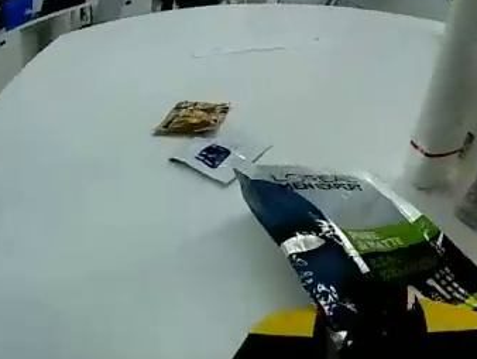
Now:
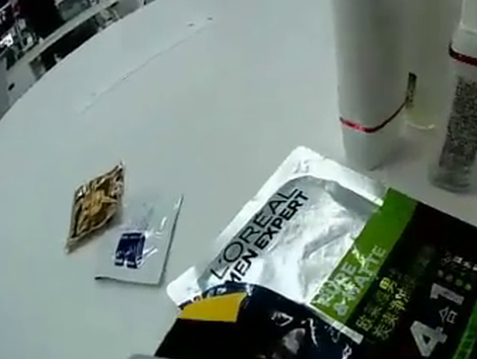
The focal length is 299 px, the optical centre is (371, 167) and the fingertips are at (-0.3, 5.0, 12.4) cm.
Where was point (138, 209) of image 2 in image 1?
[233, 137]
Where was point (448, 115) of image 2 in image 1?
out of view
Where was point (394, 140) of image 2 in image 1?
[441, 179]
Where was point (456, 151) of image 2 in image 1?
out of view
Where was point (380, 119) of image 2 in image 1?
[438, 150]
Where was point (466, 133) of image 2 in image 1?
out of view
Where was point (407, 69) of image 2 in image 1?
[467, 128]
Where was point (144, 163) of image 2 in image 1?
[247, 111]
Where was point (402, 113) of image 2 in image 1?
[454, 159]
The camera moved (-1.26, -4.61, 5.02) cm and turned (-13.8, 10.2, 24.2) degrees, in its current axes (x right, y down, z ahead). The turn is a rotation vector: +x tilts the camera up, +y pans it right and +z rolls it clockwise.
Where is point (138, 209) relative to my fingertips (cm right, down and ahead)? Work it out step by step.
In image 1: (233, 137)
Lens distortion: too large to triangulate
Estimated depth ≈ 15.4 cm
Right of the camera ≈ -15.6 cm
Down from the camera ≈ 2.8 cm
Offset = (right, down, depth) - fingertips = (-15.6, 2.8, 15.4) - (-0.3, 5.0, 12.4) = (-15.3, -2.2, 3.0) cm
Would the fingertips close on that exact spot? no
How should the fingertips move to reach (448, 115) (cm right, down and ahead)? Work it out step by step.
In image 1: out of view, so can't triangulate
Estimated depth ≈ 13.2 cm
Right of the camera = (x - centre x) · depth / focal length = (448 - 371) · 13.2 / 299 = 3.4 cm
Down from the camera = (y - centre y) · depth / focal length = (115 - 167) · 13.2 / 299 = -2.3 cm
Offset = (right, down, depth) - fingertips = (3.4, -2.3, 13.2) - (-0.3, 5.0, 12.4) = (3.7, -7.3, 0.8) cm
Would the fingertips close on that exact spot? no
